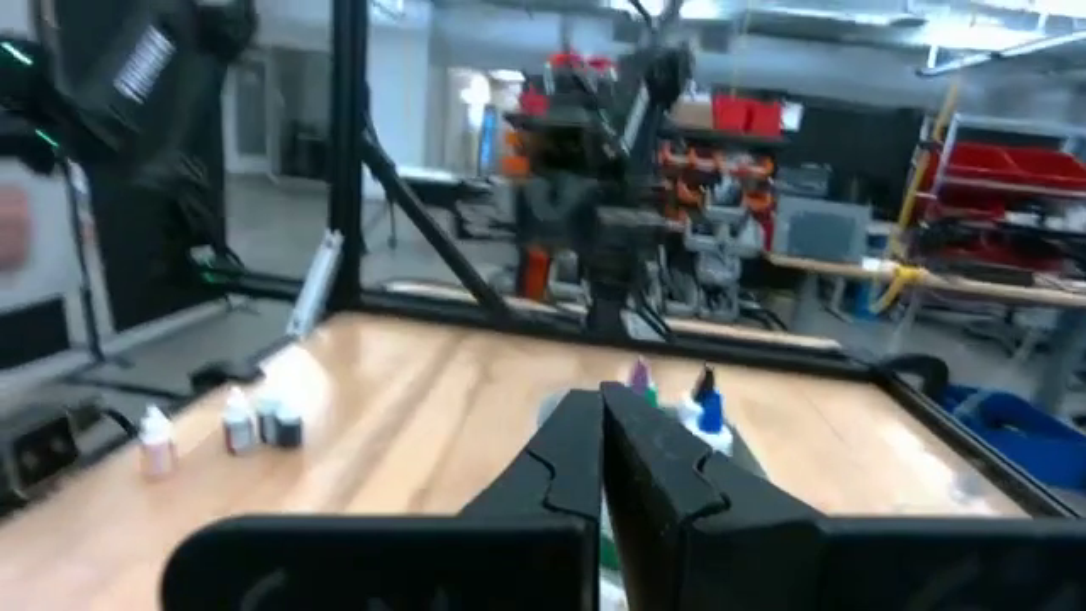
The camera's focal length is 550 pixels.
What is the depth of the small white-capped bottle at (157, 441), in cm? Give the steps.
Real size ≈ 4.9 cm
Edges: (153, 406), (161, 475)
Size in pixels = √((161 - 153)² + (475 - 406)²) = 69 px
Depth = focal length × real size / size in pixels = 550 × 4.9 / 69 = 39.1 cm
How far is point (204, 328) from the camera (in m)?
2.73
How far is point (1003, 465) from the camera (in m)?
0.51
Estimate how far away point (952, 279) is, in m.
2.20
